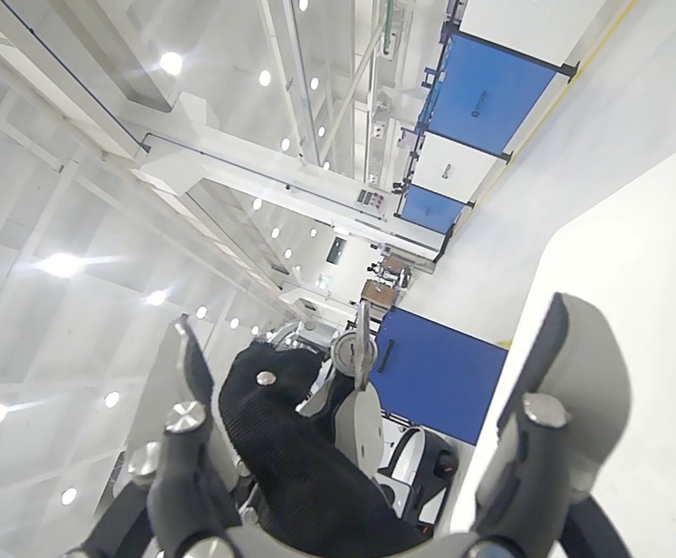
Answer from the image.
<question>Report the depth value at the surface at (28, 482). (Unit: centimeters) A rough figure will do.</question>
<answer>330 centimeters</answer>
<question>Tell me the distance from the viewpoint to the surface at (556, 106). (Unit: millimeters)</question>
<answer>3240 millimeters</answer>
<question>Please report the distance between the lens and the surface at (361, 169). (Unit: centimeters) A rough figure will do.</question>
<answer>609 centimeters</answer>
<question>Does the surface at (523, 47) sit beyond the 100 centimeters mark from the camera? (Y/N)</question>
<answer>Y</answer>
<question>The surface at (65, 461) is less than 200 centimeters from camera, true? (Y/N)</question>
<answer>N</answer>
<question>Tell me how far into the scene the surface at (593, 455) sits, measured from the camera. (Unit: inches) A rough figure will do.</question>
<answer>3 inches</answer>
